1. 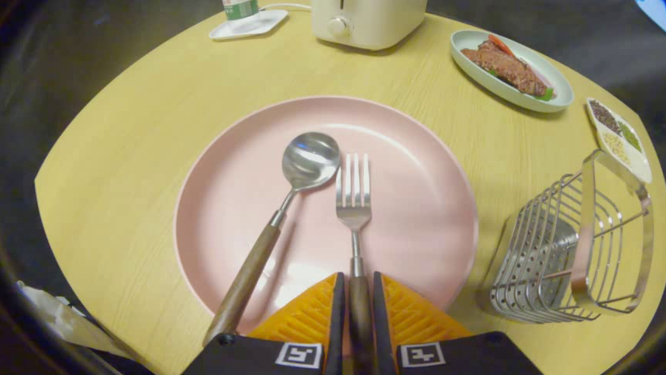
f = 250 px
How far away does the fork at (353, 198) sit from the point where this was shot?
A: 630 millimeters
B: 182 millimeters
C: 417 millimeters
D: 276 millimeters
B
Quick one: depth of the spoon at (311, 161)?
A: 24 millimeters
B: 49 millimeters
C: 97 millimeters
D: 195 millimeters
D
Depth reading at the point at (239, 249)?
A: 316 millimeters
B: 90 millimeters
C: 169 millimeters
C
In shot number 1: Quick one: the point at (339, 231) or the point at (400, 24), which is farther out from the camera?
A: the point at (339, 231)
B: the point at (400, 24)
B
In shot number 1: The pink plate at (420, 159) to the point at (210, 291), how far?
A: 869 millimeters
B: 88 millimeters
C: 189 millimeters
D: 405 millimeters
C
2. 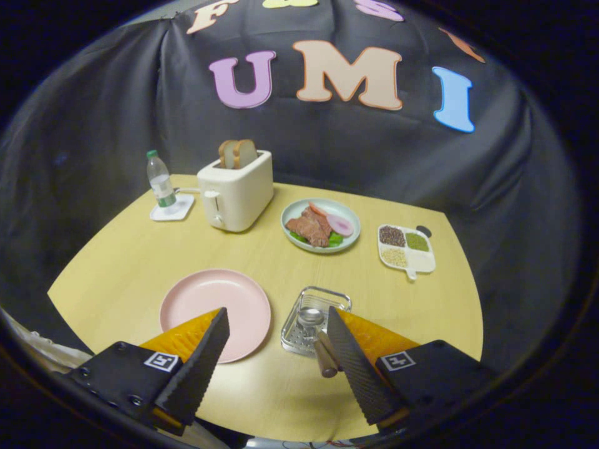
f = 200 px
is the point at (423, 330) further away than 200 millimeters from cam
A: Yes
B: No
A
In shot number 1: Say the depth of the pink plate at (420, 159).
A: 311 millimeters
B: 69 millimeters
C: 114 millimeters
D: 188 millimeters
D
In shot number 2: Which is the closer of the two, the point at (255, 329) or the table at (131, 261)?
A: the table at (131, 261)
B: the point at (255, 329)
B
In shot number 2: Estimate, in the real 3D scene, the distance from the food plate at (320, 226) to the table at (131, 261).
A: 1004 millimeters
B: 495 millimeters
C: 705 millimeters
B
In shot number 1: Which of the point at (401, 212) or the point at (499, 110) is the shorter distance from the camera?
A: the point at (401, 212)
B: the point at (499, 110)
A
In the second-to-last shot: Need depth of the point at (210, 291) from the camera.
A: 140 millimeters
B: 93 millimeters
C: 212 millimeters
A
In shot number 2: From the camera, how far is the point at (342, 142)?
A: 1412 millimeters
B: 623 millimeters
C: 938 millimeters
B
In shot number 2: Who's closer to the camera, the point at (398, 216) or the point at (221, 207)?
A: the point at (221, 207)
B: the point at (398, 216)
A
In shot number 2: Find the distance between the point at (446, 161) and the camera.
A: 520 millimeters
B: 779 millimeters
A
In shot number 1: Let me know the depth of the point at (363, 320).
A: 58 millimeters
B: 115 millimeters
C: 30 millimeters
B
